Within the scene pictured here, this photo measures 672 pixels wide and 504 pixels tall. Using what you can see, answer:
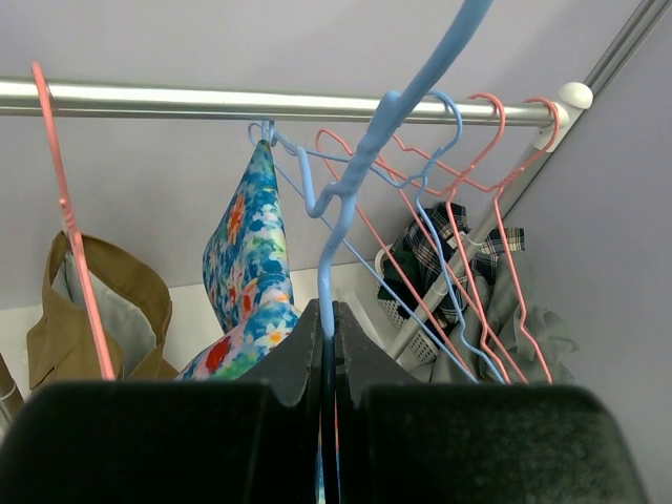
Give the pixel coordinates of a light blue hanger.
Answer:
(351, 172)

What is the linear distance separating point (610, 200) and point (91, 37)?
85.2cm

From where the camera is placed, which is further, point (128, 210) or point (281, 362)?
point (128, 210)

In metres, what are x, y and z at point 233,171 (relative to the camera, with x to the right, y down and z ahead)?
(-0.154, -0.124, 0.605)

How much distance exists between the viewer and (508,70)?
0.674 metres

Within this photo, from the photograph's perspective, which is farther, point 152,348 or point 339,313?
point 152,348

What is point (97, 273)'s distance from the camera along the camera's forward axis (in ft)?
1.345

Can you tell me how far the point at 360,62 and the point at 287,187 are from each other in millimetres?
222

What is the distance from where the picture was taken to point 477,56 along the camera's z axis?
62.7 centimetres

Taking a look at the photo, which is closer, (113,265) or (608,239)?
(113,265)

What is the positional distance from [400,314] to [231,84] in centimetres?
45.0

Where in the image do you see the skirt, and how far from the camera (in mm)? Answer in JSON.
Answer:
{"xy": [247, 264], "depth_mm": 271}

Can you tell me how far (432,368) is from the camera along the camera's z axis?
0.671 meters

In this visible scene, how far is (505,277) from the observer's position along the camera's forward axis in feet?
2.256

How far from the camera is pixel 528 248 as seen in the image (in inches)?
36.79

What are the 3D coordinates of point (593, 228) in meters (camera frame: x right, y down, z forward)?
(0.505, -0.054, 0.799)

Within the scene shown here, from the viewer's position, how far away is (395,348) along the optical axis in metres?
0.695

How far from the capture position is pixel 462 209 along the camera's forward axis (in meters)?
0.905

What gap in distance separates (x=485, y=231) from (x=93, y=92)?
0.422 meters
